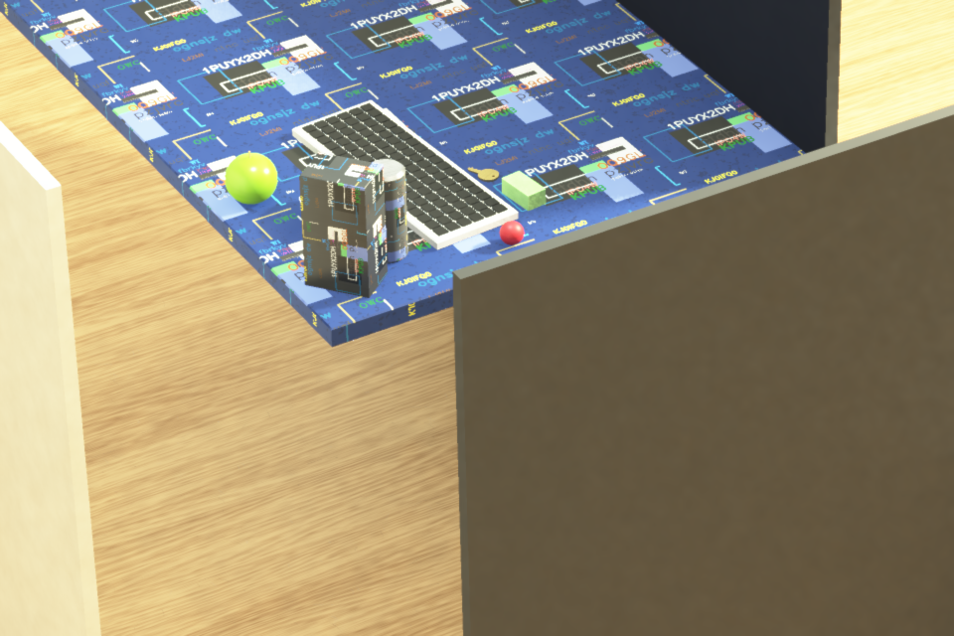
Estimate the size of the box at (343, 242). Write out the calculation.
Real size ≈ 18.1 cm
Edge pixels: (340, 156), (346, 292)
Size in pixels = √((346 − 340)² + (292 − 156)²) = 136 px
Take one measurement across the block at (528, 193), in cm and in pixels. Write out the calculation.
Real size ≈ 6.7 cm
Edge pixels: (504, 177), (543, 204)
Size in pixels = √((543 − 504)² + (204 − 177)²) = 47 px
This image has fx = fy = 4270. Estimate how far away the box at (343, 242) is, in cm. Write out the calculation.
Depth = focal length × real size / size in pixels = 4270 × 18.1 / 136 = 568.3 cm
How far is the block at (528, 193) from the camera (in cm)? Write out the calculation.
Depth = focal length × real size / size in pixels = 4270 × 6.7 / 47 = 608.7 cm
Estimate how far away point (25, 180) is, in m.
5.198
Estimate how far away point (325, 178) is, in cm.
547.8
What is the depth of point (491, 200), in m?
5.711
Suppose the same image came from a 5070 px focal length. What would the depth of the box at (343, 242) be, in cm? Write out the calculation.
Depth = focal length × real size / size in pixels = 5070 × 18.1 / 136 = 674.8 cm
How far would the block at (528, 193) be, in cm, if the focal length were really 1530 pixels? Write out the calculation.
Depth = focal length × real size / size in pixels = 1530 × 6.7 / 47 = 218.1 cm
